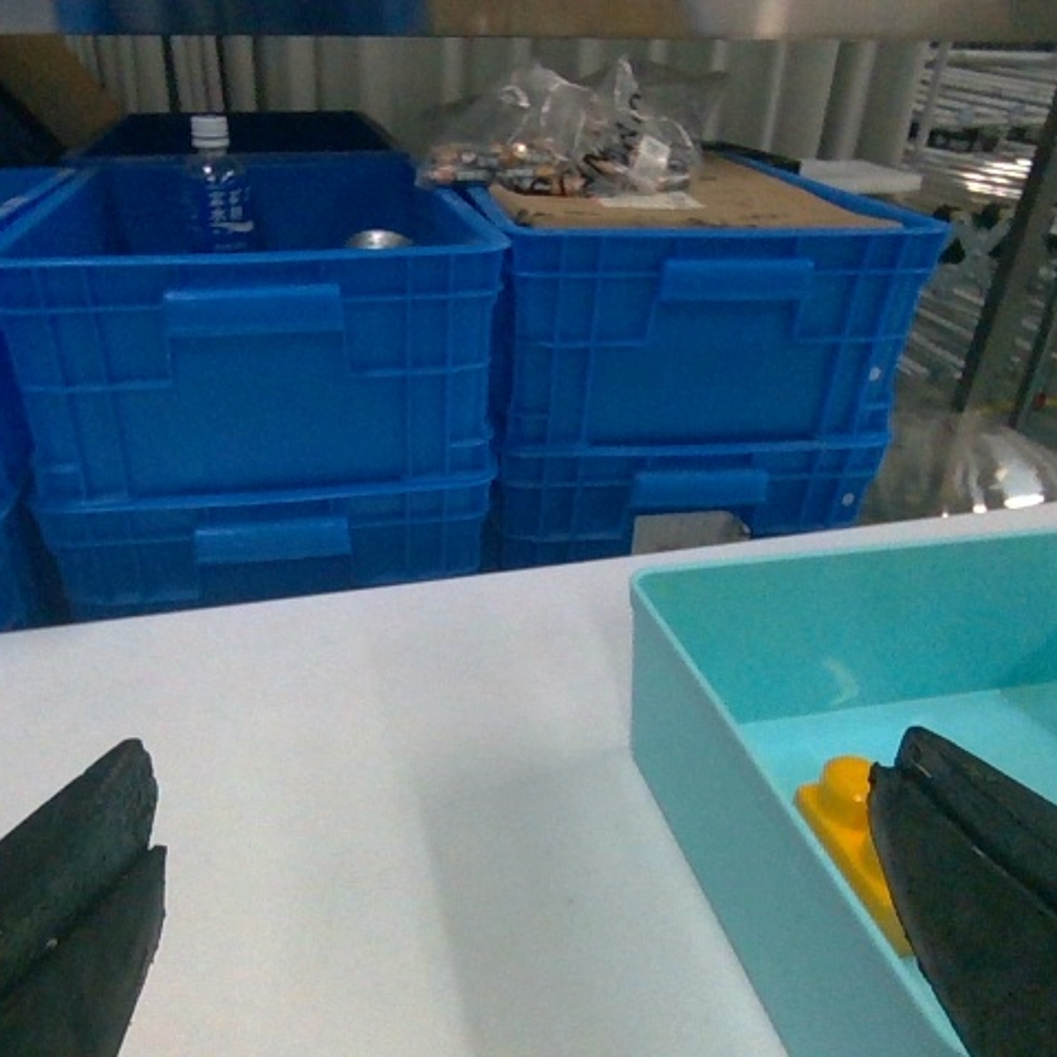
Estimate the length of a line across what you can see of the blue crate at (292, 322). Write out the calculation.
Real span ≈ 28.7 cm
Opposite edges: (9, 339), (489, 311)
Apparent span = √((489 − 9)² + (339 − 311)²) = 481 px
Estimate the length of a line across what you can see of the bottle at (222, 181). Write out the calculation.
Real span ≈ 5.3 cm
Opposite edges: (185, 187), (244, 179)
Apparent span = √((244 − 185)² + (187 − 179)²) = 60 px
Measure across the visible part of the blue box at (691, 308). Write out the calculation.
Real span ≈ 30.4 cm
Opposite edges: (507, 315), (914, 300)
Apparent span = √((914 − 507)² + (315 − 300)²) = 407 px
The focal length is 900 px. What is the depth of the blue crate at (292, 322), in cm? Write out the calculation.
Distance = focal length × real span ÷ apparent span = 900 × 28.7 ÷ 481 = 53.7 cm
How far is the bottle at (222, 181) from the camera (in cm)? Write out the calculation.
Distance = focal length × real span ÷ apparent span = 900 × 5.3 ÷ 60 = 79.5 cm
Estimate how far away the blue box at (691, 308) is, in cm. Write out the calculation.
Distance = focal length × real span ÷ apparent span = 900 × 30.4 ÷ 407 = 67.2 cm
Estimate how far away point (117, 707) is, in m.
0.49
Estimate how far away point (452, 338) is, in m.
0.57
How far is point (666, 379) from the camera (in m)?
0.65
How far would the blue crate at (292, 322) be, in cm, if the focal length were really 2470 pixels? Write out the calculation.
Distance = focal length × real span ÷ apparent span = 2470 × 28.7 ÷ 481 = 147.4 cm
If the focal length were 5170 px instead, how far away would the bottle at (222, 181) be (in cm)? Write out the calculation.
Distance = focal length × real span ÷ apparent span = 5170 × 5.3 ÷ 60 = 456.7 cm
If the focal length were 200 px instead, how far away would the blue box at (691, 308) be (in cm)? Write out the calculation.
Distance = focal length × real span ÷ apparent span = 200 × 30.4 ÷ 407 = 14.9 cm
